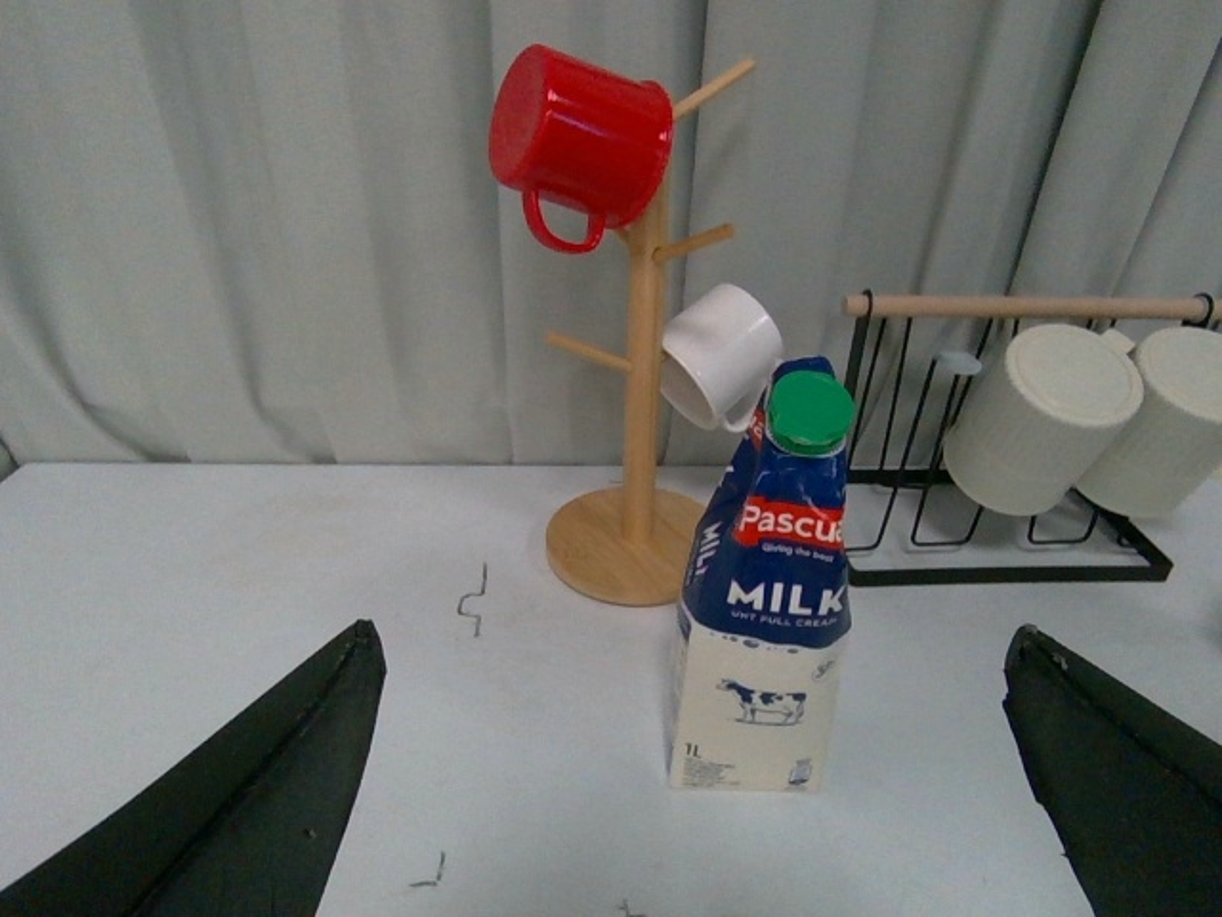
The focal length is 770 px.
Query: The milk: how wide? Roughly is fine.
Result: roughly 69 mm
